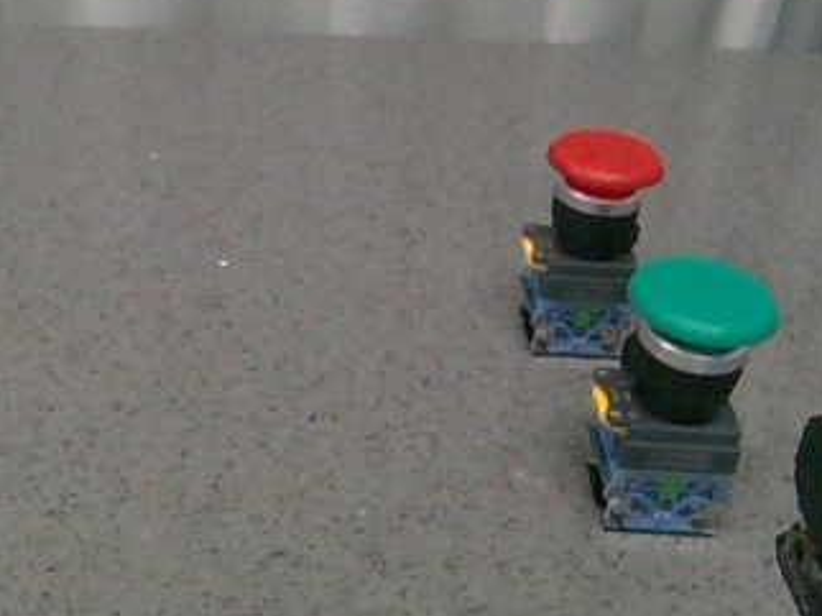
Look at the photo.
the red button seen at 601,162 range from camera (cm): 33.6
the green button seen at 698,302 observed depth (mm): 264
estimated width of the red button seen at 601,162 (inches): 1.4
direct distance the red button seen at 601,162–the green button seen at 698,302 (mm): 83
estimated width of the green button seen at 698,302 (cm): 3.5
